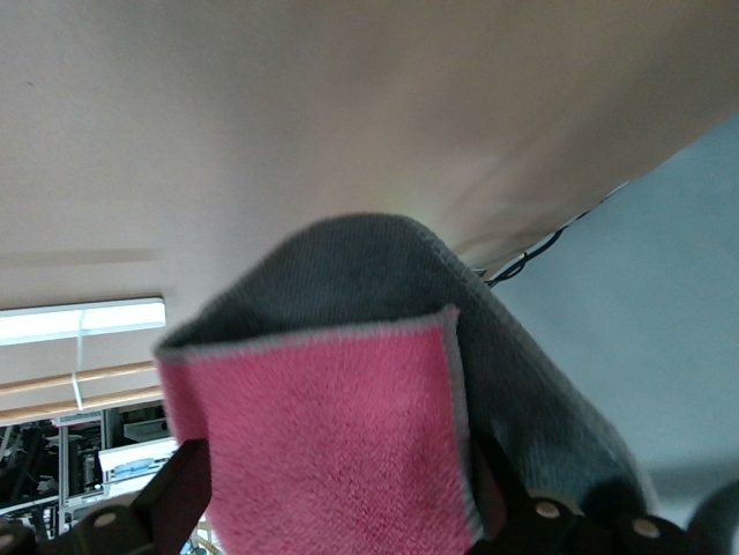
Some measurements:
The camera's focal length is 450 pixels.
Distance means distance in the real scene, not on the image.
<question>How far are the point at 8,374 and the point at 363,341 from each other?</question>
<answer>0.90 m</answer>
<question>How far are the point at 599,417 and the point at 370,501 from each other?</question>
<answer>0.08 m</answer>
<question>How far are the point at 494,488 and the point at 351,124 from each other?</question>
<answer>0.37 m</answer>
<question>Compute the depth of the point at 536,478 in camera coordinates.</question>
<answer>0.14 m</answer>
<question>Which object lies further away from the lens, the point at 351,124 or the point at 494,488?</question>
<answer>the point at 351,124</answer>
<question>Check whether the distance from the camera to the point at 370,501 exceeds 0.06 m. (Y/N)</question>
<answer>Y</answer>
